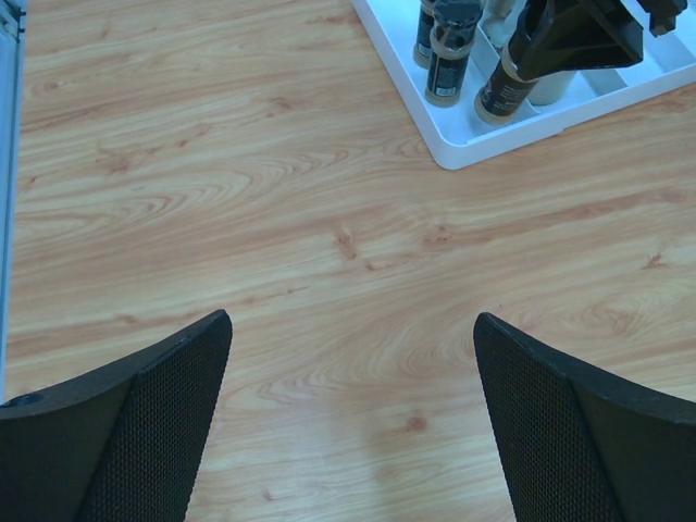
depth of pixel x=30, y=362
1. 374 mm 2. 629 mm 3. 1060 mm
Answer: 1. 374 mm
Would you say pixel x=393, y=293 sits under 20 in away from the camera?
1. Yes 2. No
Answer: 1. Yes
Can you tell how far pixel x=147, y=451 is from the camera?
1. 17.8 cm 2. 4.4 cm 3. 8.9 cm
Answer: 3. 8.9 cm
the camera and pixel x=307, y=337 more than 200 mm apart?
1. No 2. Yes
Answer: 2. Yes
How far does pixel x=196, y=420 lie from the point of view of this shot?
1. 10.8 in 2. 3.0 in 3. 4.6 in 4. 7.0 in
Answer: 3. 4.6 in
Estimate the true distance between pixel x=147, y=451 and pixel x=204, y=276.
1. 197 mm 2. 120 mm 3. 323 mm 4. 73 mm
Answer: 3. 323 mm
